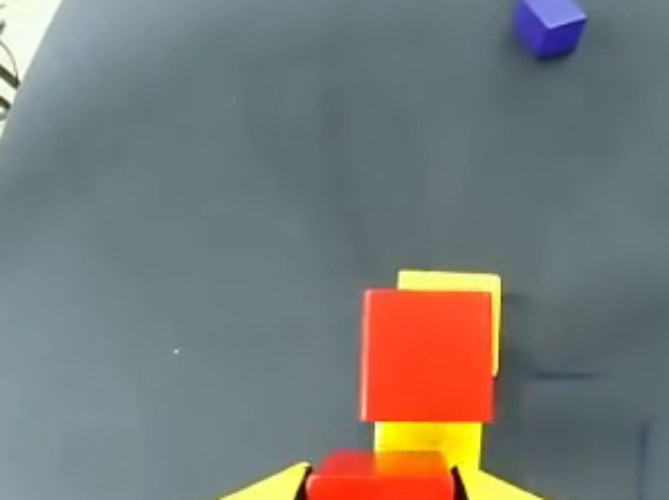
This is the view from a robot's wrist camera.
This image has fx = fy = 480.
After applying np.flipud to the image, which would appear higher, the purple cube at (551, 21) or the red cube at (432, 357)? the red cube
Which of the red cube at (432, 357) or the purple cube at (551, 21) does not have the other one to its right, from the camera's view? the purple cube
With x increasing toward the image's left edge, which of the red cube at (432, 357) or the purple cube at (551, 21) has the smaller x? the purple cube
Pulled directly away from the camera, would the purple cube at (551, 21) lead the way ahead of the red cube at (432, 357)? yes
